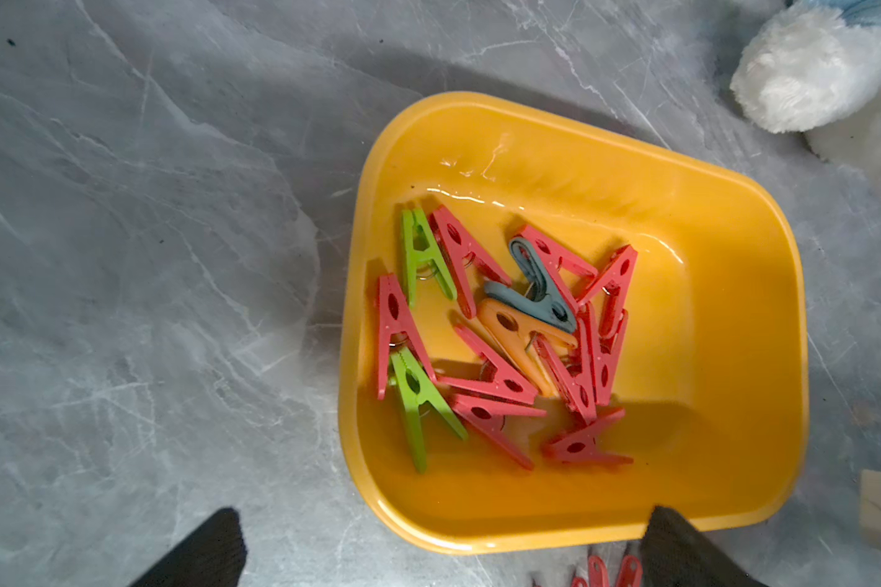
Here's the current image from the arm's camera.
fingers -> the red clothespin at [457, 240]: lateral, vertical, depth, in inches?
=> right by 0.1; up by 0.4; forward by 5.8
What is the projected distance from the fingertips to the green clothespin at [416, 388] along the approach direction, in inches? Just the number.
=> 3.9
With a tolerance of 1.2 inches, is the gripper pointed at the grey-blue clothespin at [544, 305]? Return a boolean.
=> false
How far away along the pointing direction is the grey-blue clothespin at [544, 305] from the gripper fingertips, in inches? Just the number.
=> 5.4
aim check on the green clothespin at [416, 388], tolerance 1 inch
Return a boolean.
=> false
